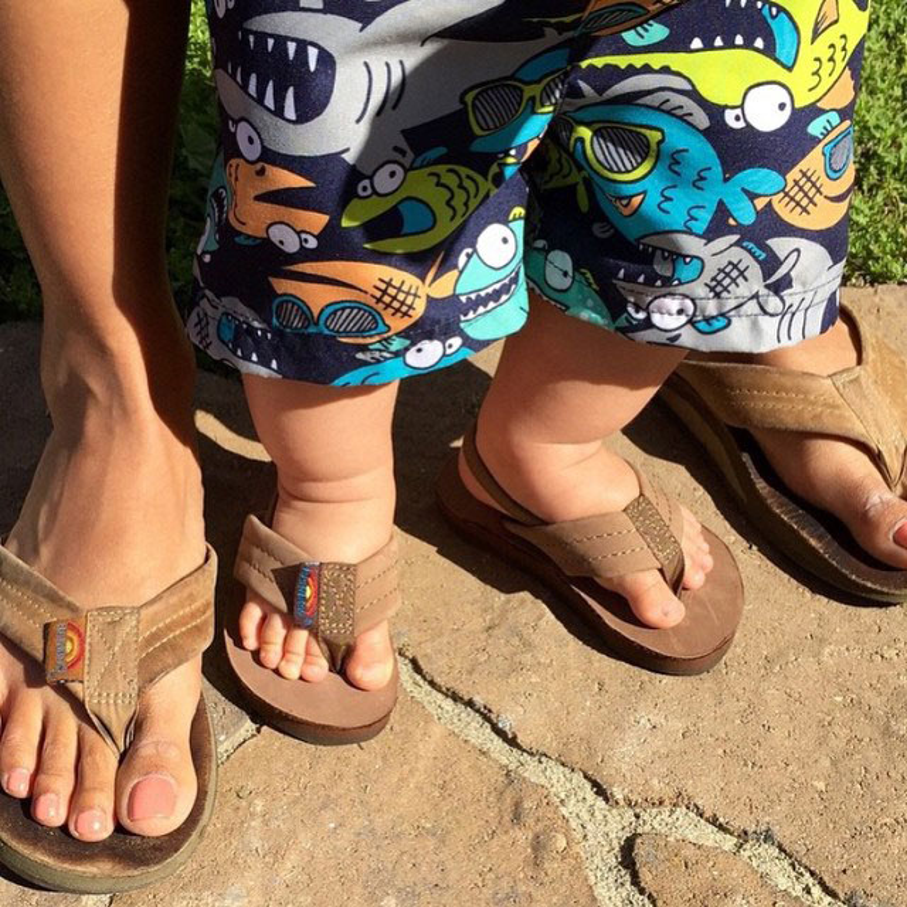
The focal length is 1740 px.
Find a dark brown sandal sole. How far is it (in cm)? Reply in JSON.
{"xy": [587, 590], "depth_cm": 68.2}
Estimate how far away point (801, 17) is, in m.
0.553
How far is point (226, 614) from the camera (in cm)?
66.7
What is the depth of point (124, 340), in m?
0.592
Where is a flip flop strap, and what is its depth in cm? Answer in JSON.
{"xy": [597, 533], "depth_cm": 67.2}
